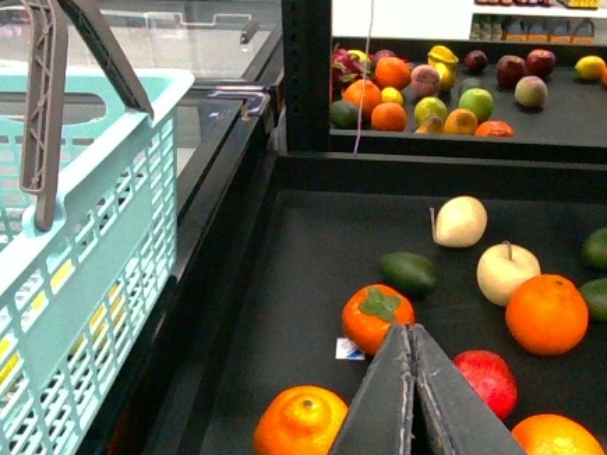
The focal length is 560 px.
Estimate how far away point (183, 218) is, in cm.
64.6
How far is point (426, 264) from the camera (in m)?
0.764
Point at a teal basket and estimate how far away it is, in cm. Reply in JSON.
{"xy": [34, 249], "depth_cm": 26.0}
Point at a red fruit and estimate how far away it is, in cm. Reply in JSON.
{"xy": [486, 380], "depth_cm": 57.2}
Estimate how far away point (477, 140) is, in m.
1.067
